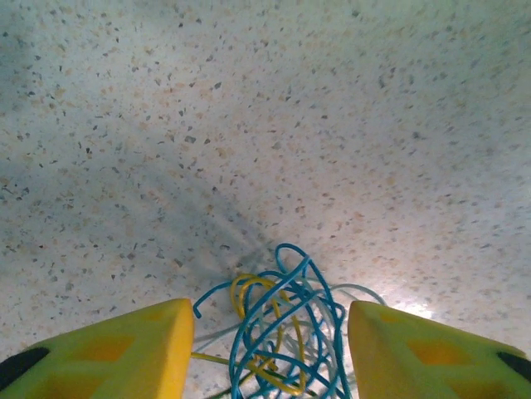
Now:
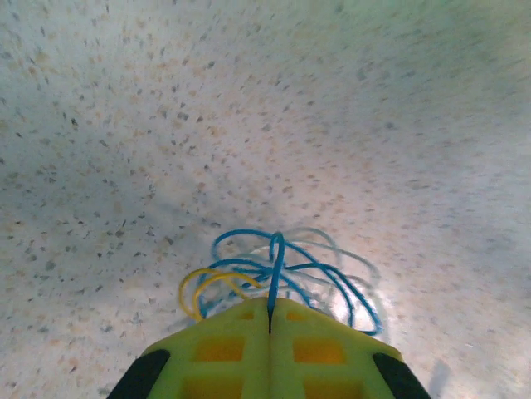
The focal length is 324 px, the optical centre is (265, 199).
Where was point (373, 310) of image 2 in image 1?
hidden
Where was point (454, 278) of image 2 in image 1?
[500, 306]
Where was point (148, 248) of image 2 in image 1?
[159, 270]
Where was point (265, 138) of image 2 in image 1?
[275, 156]
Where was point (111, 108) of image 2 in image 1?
[122, 135]
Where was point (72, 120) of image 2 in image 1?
[87, 150]
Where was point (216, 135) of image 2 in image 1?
[224, 156]
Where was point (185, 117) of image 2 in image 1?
[192, 140]
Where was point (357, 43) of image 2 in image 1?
[376, 48]
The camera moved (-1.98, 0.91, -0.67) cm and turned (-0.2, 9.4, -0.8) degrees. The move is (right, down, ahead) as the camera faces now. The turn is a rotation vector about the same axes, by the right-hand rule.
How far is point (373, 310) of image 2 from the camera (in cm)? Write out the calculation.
Same point in image 1: hidden, so can't triangulate
Depth ≈ 17.5 cm
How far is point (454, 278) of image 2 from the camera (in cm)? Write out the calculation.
Same point in image 1: (500, 306)
Lens distortion: small
Corrected for the turn = (500, 306) rotated by (0.2, -9.4, 0.8) degrees = (425, 297)
Parallax in x = 425 − 454 = -29 px
Pixels from centre = 425 − 265 = 160 px
Depth = (focal length × move right − pixels from centre × move ahead) / parallax = (324 × (-1.98) − 160 × (-0.67)) / (-29) = (-641.52 − (-107.2)) / (-29) = -534.32 / (-29) = 18.4 cm
